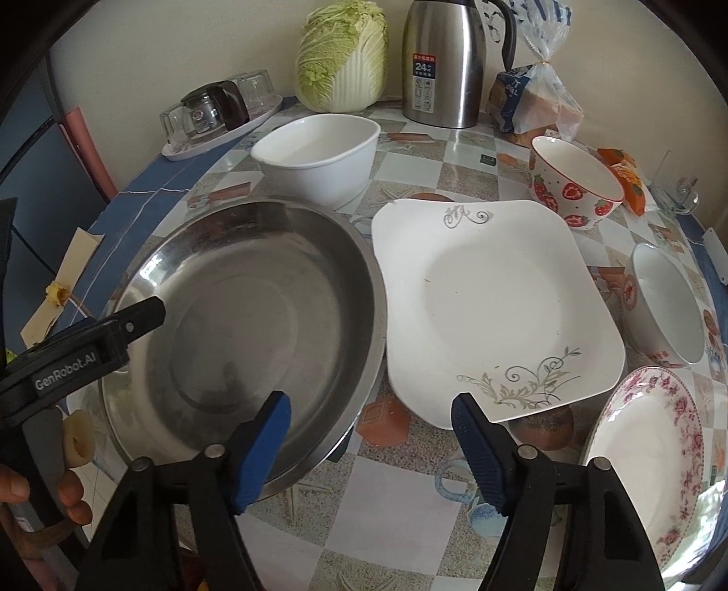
In this image, the depth of the wide steel basin at (237, 318) is roughly 192 millimetres.
Between the point at (431, 482) and the point at (574, 190), the one more in the foreground is the point at (431, 482).
The z-distance from the camera to the white square plate at (492, 309) is 178 millimetres.
Seen from the camera, the point at (386, 123) lies at a depth of 340 millimetres.
The depth of the strawberry bowl at (573, 191) is 176 millimetres.
Between the point at (246, 321) and the point at (403, 173), the more distant from the lens is the point at (403, 173).
From where the picture was taken, the point at (419, 294) is about 184 millimetres away.
